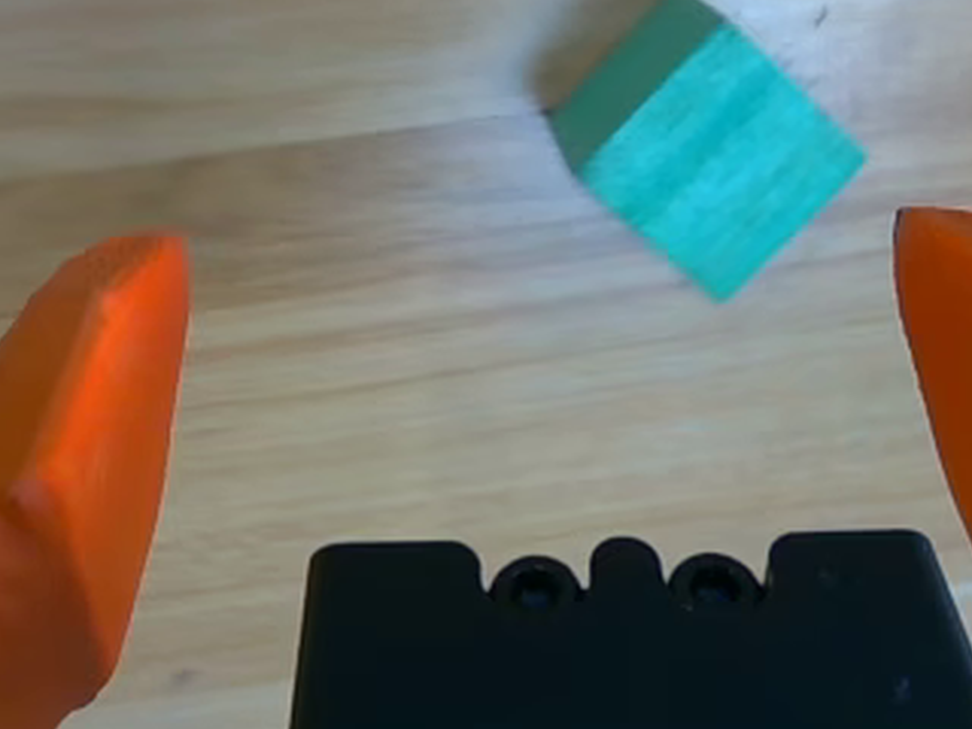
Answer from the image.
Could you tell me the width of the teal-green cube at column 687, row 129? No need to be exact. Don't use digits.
five centimetres
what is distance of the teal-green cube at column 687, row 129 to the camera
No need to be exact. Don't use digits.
twenty-two centimetres
